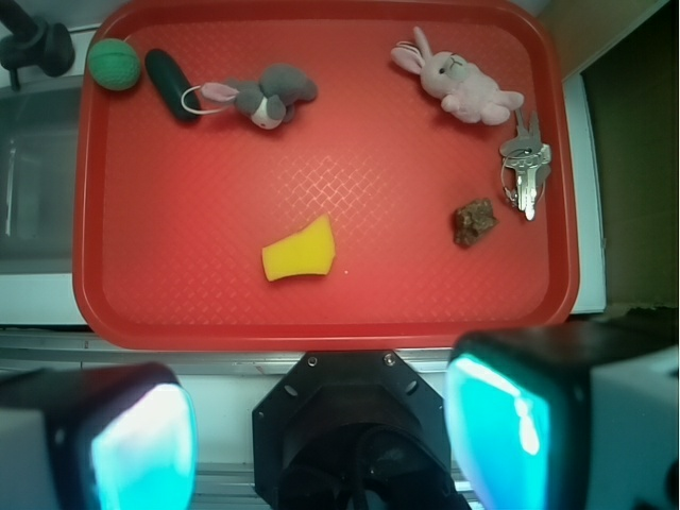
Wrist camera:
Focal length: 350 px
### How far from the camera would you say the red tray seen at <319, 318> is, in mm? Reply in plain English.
The red tray seen at <319, 318> has a depth from the camera of 283mm.

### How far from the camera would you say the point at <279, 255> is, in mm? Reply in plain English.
The point at <279, 255> has a depth from the camera of 268mm.

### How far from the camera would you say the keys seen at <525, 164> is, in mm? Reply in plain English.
The keys seen at <525, 164> has a depth from the camera of 287mm.

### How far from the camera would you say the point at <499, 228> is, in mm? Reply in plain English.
The point at <499, 228> has a depth from the camera of 292mm.

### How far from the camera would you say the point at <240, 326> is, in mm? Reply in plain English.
The point at <240, 326> has a depth from the camera of 280mm.

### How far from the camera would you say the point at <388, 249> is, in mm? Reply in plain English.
The point at <388, 249> has a depth from the camera of 288mm.

